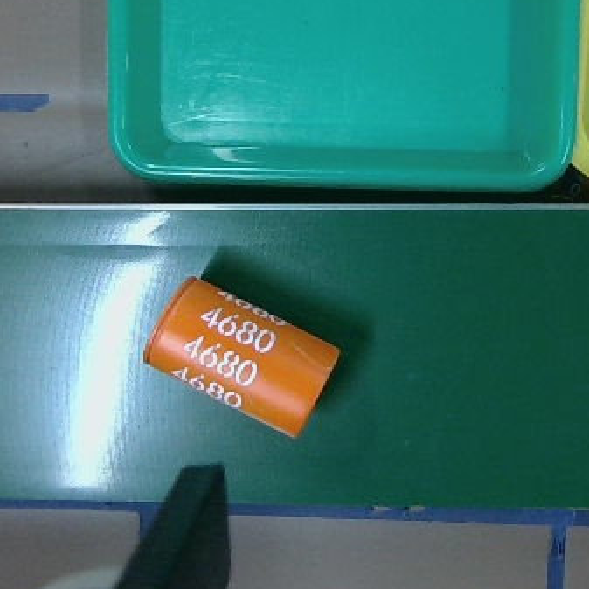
The gripper needs to line up with the orange cylinder at pixel column 224, row 346; what side-to-side move does that take? Use centimetres. 9.8 left
Along the tool's pointing axis, how far past the tip is the orange cylinder at pixel column 224, row 346? Use centimetres. 21.3
